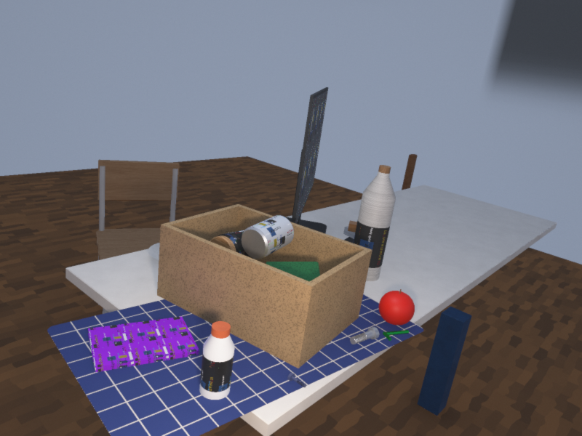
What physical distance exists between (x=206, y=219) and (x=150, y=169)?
5.289 feet

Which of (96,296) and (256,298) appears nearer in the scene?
(256,298)

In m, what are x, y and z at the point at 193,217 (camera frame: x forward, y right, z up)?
(1.083, -0.223, 0.001)

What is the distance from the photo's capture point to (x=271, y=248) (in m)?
1.04

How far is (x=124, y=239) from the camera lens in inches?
99.53

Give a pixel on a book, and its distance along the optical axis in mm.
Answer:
(140, 343), 874 mm

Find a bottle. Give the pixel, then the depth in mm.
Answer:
[217,362], 751 mm

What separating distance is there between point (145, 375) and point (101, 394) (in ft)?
0.25

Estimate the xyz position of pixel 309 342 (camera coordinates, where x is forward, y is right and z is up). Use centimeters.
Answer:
(89.3, 3.5, -23.4)

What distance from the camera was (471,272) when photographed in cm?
146.1

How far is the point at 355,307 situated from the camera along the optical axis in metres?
1.06

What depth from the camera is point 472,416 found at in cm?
225.9

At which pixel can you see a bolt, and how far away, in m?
(365,336), 0.991 m

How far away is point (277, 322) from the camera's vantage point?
88.9 cm

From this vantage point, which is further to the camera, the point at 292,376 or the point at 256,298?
the point at 256,298

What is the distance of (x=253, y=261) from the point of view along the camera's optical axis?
89.9 centimetres

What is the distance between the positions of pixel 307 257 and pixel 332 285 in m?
0.22

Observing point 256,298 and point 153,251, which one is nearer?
point 256,298

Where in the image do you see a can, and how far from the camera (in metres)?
(267, 237), 1.024 metres

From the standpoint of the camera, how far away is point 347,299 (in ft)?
3.27

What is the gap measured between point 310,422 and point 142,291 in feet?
4.27
